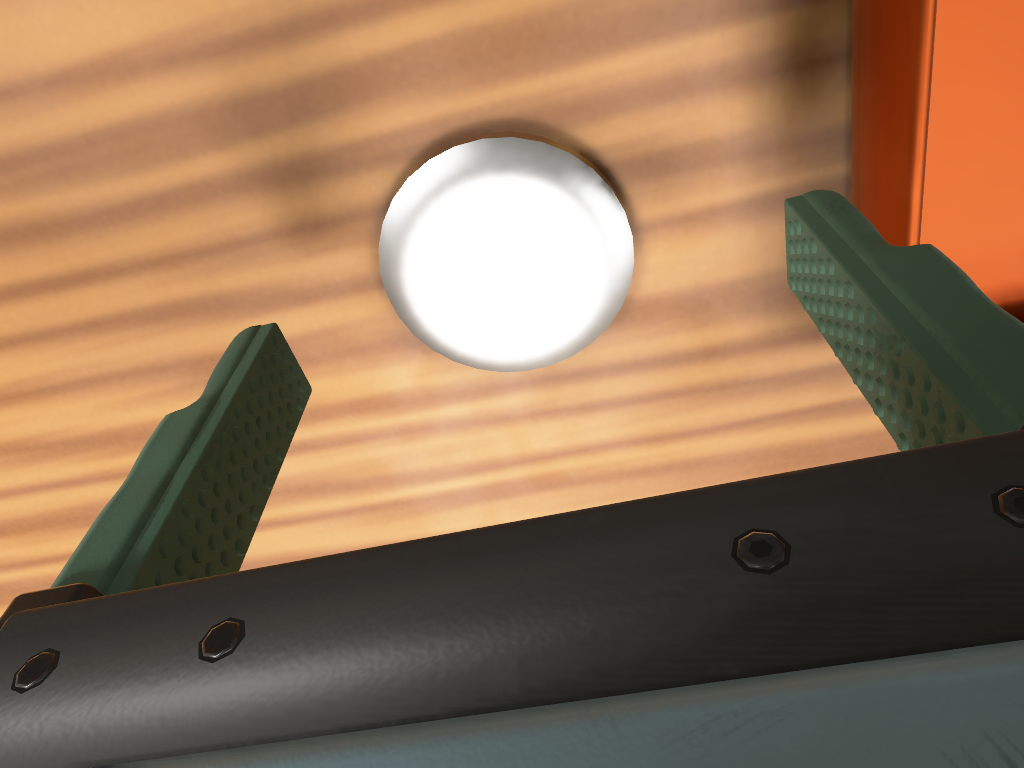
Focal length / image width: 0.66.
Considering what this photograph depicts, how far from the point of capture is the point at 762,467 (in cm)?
22.4

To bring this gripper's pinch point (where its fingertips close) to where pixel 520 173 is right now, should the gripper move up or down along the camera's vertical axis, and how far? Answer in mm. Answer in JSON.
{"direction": "up", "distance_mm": 32}

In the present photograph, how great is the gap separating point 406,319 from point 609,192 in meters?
0.06

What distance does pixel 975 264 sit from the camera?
179 millimetres

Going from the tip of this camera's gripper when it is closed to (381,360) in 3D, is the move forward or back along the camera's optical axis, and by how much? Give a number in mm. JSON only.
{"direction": "forward", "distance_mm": 50}

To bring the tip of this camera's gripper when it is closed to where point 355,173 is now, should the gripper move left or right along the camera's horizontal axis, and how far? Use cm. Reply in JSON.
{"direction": "left", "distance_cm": 4.2}

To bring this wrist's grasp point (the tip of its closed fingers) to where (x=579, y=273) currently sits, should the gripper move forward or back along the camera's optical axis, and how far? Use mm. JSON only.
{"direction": "forward", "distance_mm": 26}

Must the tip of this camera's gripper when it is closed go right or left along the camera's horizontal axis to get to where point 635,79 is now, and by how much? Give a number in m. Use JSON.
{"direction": "right", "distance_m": 0.025}

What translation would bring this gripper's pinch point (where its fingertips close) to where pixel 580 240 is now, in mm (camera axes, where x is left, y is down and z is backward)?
(-14, -18, -20)

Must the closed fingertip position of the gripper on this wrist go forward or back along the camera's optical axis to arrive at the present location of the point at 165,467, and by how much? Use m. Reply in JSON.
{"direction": "back", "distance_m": 0.035}

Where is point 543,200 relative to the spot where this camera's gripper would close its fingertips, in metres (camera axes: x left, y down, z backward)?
(-0.004, -0.026, -0.014)

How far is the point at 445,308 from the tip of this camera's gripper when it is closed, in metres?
0.04

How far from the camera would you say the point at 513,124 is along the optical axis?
0.16 meters

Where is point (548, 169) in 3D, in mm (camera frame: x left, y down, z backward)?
(-9, -50, -162)

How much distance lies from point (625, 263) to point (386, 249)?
0.201 ft

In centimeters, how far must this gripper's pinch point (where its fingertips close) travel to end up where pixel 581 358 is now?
5.3

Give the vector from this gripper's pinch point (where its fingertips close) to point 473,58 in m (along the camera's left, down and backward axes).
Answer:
(0.012, -0.055, -0.003)

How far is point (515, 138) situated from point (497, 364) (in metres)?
0.06

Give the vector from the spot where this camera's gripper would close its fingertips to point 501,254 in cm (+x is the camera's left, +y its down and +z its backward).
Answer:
(0.6, -1.5, -2.3)

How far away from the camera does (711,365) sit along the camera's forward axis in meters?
0.20
